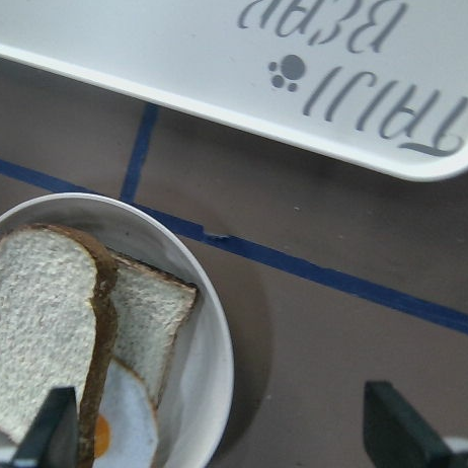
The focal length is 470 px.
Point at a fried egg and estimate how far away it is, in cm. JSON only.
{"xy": [127, 426], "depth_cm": 27.9}
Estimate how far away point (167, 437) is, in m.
0.292
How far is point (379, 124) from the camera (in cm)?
24.8
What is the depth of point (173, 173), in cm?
28.9
